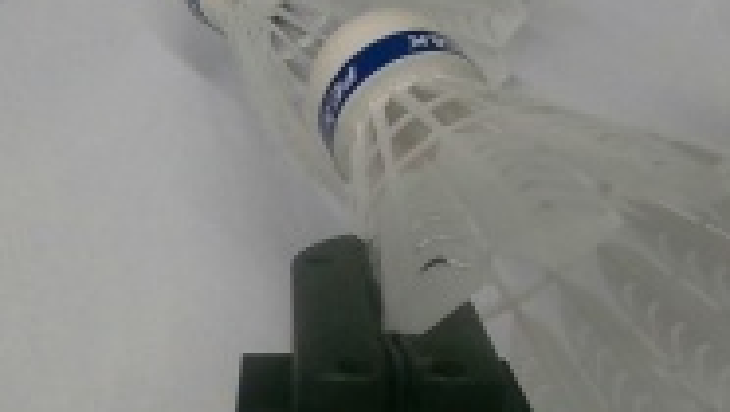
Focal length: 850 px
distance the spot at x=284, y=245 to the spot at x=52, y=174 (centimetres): 6.4
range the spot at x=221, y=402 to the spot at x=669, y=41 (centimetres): 12.0
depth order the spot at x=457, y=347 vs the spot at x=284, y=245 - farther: spot at x=284, y=245
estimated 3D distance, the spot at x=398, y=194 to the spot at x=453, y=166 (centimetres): 0.8
